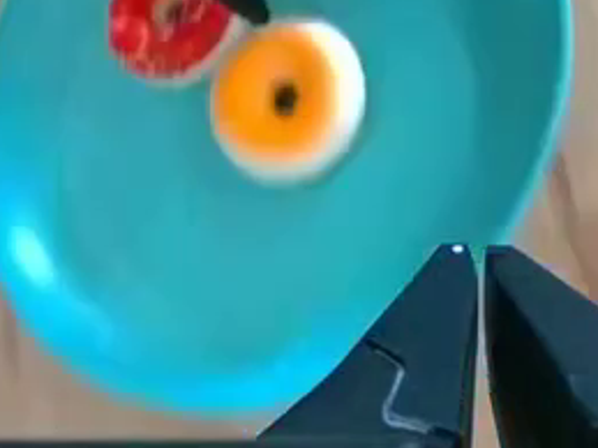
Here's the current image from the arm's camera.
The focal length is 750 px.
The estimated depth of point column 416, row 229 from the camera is 8.2 inches.
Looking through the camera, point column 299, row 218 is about 8.9 inches away.
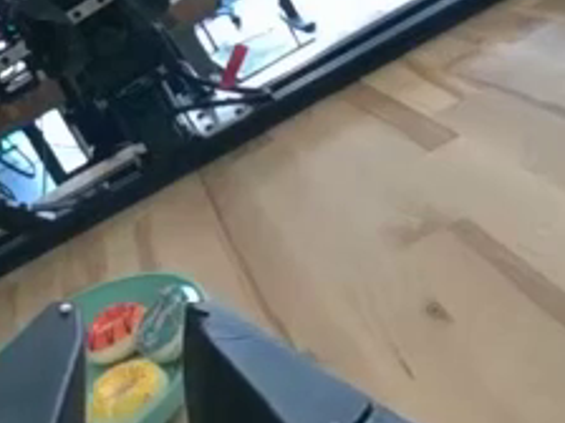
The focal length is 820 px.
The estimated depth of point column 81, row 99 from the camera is 28.4 inches.
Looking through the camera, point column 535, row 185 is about 19.4 inches away.
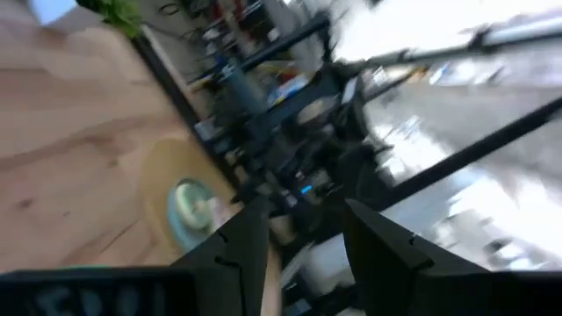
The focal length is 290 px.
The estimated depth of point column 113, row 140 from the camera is 14.9 inches.
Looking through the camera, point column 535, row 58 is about 89.1 inches away.
